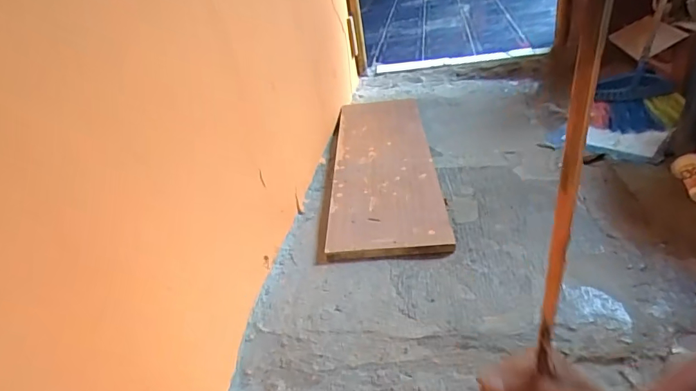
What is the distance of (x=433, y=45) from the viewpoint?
1969mm

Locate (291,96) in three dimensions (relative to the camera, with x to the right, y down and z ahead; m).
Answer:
(-0.185, -0.326, 1.439)

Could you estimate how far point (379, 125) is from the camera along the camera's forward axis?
1.26 m

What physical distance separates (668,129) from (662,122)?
3.2cm

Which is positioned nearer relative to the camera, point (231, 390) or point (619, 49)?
point (231, 390)

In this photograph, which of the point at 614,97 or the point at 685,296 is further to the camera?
the point at 614,97

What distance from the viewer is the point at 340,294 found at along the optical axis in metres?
0.74

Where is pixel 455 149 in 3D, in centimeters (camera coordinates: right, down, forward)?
(28.6, -12.2, 116.4)

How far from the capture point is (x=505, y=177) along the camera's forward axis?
102.6 cm

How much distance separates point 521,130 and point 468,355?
2.669 ft

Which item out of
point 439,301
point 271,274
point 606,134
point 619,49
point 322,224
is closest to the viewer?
point 439,301

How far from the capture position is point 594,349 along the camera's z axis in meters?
0.63

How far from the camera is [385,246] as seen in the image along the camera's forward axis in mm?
811

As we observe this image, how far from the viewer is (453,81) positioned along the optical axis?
5.457 feet

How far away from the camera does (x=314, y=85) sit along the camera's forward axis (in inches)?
56.82

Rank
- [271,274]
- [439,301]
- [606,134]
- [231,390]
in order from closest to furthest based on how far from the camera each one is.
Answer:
[231,390] → [439,301] → [271,274] → [606,134]

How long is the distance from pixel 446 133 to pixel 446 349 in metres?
0.76

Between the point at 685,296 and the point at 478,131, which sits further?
the point at 478,131

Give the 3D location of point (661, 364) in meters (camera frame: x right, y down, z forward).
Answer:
(0.428, 0.230, 0.598)

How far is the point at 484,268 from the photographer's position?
2.511 ft

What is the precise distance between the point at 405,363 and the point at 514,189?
0.52 meters

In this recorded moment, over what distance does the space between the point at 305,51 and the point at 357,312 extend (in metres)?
0.91

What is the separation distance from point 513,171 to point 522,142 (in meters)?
0.16
